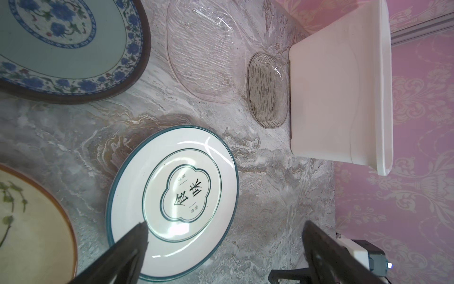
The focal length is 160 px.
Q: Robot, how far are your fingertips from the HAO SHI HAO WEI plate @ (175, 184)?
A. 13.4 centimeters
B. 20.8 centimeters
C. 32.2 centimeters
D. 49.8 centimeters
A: A
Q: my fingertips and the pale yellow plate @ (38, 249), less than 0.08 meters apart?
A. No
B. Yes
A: A
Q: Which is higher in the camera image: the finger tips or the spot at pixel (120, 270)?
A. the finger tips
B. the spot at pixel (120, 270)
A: A
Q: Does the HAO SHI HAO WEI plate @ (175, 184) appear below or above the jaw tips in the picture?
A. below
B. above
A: B
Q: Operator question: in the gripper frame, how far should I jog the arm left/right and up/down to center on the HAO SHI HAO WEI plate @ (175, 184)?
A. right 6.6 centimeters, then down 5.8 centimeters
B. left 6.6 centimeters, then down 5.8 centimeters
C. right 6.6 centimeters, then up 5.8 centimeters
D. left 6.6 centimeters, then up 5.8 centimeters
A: B
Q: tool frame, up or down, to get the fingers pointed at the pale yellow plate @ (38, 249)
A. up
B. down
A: B
